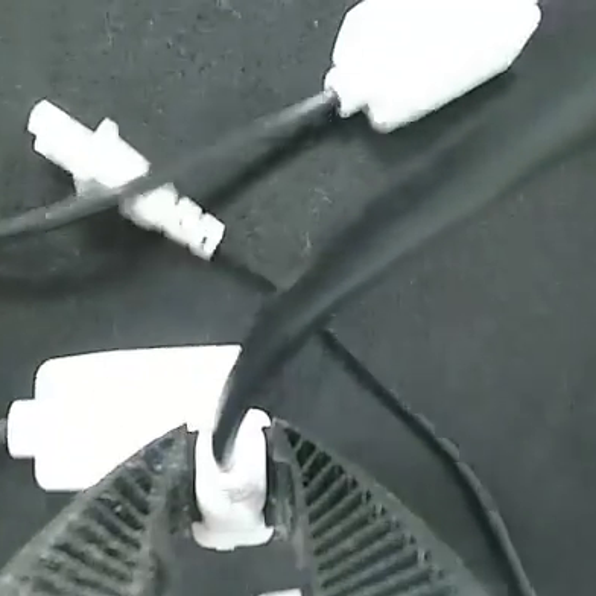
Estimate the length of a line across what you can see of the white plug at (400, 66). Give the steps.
True size ≈ 4.9 cm
Opposite edges: (333, 66), (510, 66)
Size in the image = 510 - 333 = 177 px
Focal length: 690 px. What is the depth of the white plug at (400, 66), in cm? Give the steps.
Distance = focal length · true size / size in the image = 690 · 4.9 / 177 = 19.1 cm
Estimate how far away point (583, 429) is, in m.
0.186
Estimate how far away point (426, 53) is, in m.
0.182
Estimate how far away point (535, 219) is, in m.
0.196
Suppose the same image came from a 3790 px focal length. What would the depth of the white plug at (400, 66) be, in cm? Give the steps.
Distance = focal length · true size / size in the image = 3790 · 4.9 / 177 = 104.9 cm
